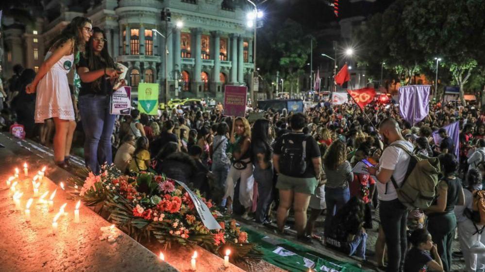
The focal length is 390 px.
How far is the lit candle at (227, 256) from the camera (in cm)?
283.2
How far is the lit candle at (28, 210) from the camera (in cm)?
311.9
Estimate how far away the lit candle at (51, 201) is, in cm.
331.6
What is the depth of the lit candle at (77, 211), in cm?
300.2
